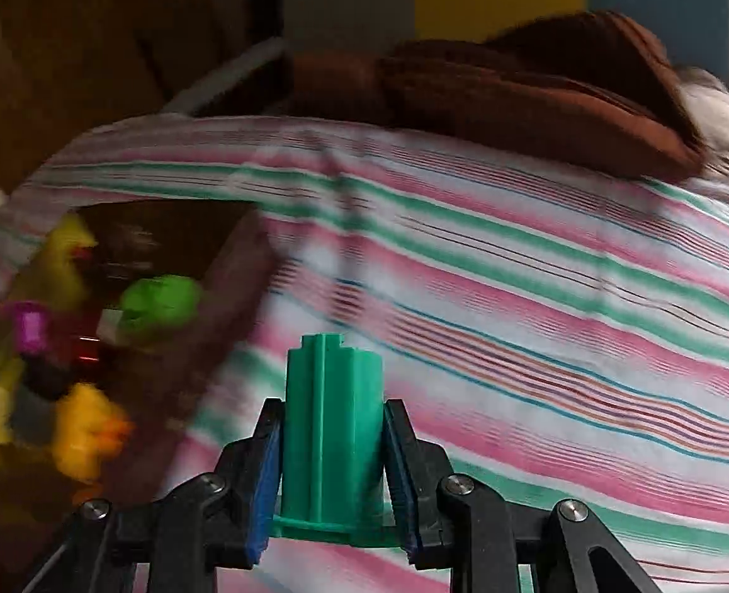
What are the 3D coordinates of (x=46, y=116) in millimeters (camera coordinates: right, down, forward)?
(-860, -514, 710)

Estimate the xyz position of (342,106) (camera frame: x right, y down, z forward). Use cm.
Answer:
(-2.2, -22.4, 41.9)

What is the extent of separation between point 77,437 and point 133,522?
0.178 meters

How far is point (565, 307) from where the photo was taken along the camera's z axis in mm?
236

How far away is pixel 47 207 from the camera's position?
1.583ft

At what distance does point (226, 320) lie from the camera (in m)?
0.217

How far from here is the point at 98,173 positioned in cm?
49.9

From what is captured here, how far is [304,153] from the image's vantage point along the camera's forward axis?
1.264 ft

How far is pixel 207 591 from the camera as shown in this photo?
0.046m

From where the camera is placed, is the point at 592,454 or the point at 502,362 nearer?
the point at 592,454

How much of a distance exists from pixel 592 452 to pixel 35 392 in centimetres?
35.3

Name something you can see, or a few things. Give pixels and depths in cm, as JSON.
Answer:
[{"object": "striped bedspread", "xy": [555, 309], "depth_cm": 23.6}, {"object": "green ribbed cylinder", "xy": [332, 435], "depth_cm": 9.9}]

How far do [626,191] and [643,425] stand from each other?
227 millimetres

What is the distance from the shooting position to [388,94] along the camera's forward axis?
0.396 metres

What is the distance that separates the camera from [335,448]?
9.8cm

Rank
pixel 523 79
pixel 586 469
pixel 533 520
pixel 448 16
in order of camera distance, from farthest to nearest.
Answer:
1. pixel 448 16
2. pixel 523 79
3. pixel 586 469
4. pixel 533 520

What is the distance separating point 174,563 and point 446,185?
0.324m

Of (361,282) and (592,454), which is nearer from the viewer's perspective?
(592,454)
